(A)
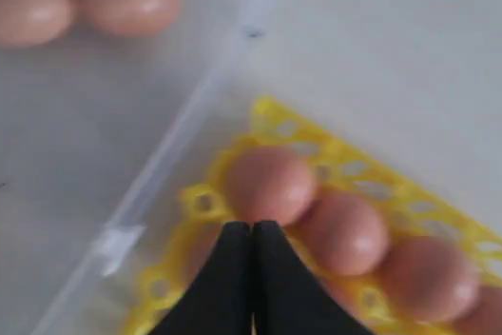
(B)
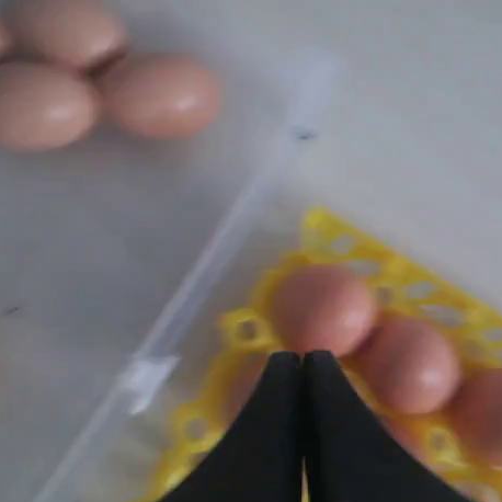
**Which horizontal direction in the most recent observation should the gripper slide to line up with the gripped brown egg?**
Left.

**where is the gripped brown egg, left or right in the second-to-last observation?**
Left.

